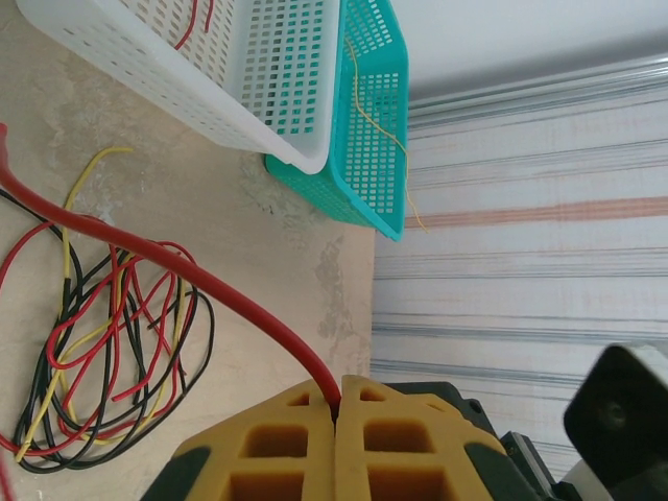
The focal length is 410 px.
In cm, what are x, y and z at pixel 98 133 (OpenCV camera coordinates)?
(-16.7, -8.3, 29.2)

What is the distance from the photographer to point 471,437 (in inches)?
2.54

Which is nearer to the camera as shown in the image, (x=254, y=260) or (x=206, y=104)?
(x=206, y=104)

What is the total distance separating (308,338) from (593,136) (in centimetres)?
64.6

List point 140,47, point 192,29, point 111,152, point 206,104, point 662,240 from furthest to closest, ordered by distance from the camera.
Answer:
1. point 662,240
2. point 192,29
3. point 111,152
4. point 206,104
5. point 140,47

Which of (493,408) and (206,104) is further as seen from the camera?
(493,408)

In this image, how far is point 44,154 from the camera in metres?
0.26

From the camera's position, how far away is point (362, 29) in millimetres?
638

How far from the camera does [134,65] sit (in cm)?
25.9

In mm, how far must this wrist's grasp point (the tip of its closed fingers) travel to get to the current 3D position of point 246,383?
369

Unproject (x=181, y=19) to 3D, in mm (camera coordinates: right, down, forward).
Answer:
(-132, -203, 358)

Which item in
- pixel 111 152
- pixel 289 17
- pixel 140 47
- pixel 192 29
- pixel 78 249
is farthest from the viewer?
pixel 289 17

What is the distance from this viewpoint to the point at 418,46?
0.79m

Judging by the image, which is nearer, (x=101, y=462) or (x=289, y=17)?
(x=101, y=462)

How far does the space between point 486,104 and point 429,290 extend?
40.4 centimetres

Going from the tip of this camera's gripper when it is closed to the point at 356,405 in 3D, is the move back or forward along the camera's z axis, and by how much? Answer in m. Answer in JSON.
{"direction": "back", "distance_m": 0.018}

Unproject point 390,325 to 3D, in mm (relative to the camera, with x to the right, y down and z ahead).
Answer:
(126, 159, 838)

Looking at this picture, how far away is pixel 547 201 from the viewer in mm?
762

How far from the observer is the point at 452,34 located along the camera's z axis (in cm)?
75.7

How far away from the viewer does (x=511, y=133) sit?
81.5 cm

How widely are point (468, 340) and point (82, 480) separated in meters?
0.66

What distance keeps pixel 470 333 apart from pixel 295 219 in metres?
0.43

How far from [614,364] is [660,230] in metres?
0.72

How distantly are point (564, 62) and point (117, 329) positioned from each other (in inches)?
35.38

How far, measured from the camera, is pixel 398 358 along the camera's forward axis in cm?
81.7

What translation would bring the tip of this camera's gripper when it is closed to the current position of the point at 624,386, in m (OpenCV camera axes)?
(0.089, 0.008, 0.028)

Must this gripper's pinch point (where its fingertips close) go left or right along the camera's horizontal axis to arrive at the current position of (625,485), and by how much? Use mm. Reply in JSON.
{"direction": "right", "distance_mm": 87}
